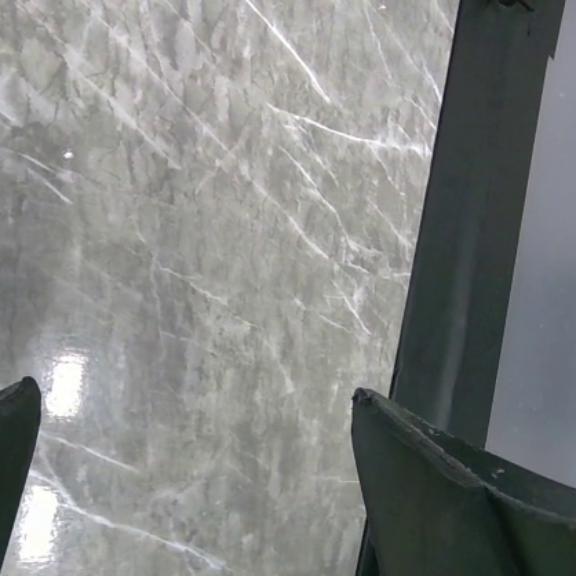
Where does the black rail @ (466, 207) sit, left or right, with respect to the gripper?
Right.
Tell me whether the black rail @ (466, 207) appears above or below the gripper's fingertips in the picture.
Above.
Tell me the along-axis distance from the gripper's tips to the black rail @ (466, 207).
~26.0 centimetres.
